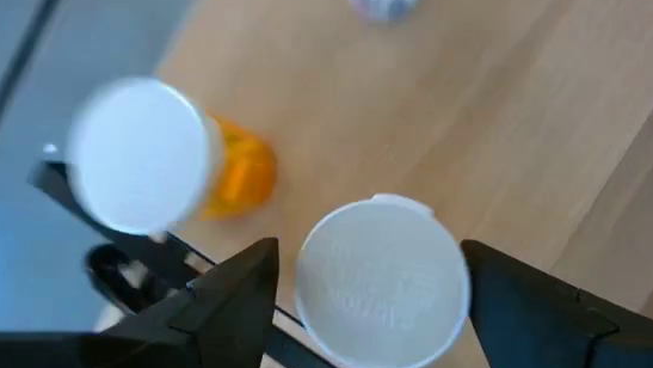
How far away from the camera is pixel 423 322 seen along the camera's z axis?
8.9 cm

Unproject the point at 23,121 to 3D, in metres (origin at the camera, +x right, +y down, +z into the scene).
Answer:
(-1.121, -0.232, 1.468)

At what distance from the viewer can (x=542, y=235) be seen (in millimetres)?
152

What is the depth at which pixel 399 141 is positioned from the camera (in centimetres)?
16.7

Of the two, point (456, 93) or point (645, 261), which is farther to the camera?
point (645, 261)

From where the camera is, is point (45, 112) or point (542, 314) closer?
point (542, 314)

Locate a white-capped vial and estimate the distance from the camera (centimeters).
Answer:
[383, 284], 9.1 centimeters

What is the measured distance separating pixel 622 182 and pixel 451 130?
0.656ft

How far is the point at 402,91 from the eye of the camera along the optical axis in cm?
16.8

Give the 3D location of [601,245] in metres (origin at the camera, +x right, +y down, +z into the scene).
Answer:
(0.204, 0.046, 0.276)

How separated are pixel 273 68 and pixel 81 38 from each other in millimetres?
1585

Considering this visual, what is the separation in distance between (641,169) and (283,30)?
0.893 feet

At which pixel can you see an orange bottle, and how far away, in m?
(166, 157), 0.111 m

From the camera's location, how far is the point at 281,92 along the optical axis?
0.18 m

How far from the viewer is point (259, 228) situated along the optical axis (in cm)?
17.9

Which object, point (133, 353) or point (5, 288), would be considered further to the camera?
point (5, 288)

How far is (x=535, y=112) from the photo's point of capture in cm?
15.4

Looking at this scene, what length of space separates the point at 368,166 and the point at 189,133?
3.26 inches

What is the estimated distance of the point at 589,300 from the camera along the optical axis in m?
0.07
